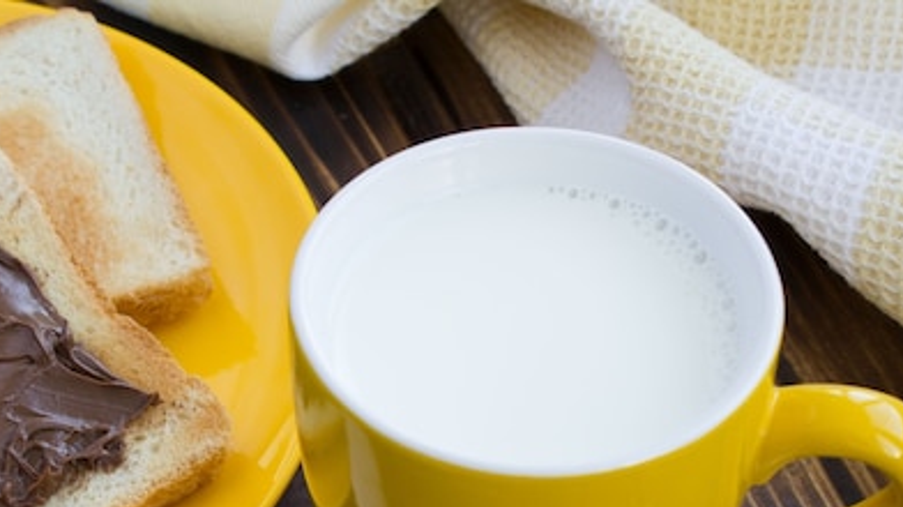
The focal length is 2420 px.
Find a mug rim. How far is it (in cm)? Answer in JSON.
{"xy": [549, 141], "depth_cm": 38.8}
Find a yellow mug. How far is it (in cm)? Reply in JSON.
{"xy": [563, 418], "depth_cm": 36.2}
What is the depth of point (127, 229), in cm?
49.3
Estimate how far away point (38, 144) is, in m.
0.513
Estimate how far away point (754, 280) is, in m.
0.368
